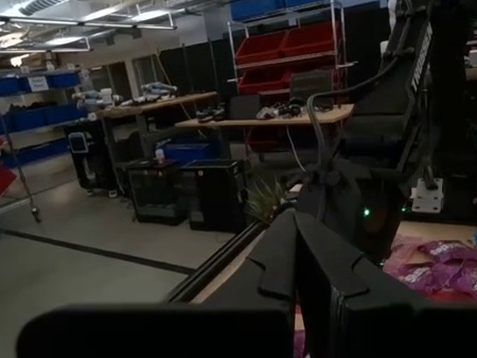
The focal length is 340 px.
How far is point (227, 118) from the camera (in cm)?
324.4
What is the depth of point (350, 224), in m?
0.260
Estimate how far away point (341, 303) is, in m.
0.059
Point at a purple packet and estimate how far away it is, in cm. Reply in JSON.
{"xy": [447, 251], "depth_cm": 52.8}
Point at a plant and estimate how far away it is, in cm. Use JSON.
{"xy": [268, 193], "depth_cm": 60.8}
